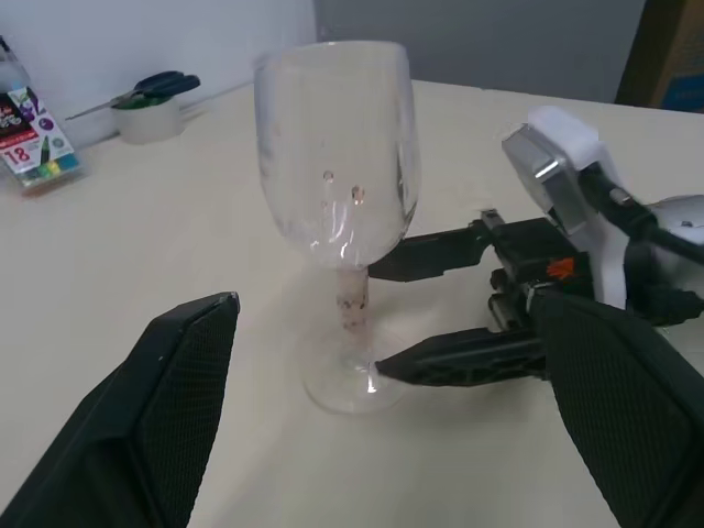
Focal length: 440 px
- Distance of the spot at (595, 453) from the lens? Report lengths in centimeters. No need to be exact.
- 8 centimeters.
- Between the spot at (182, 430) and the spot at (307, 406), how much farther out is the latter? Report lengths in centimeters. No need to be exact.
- Roughly 20 centimeters farther from the camera.
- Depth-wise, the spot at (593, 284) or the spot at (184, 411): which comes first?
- The spot at (184, 411) is in front.
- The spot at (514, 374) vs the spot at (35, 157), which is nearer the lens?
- The spot at (514, 374) is closer to the camera.
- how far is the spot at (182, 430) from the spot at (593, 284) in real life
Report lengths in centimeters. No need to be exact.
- Somewhere around 17 centimeters.
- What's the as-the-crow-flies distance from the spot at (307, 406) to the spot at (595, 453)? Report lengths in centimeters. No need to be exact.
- Approximately 21 centimeters.
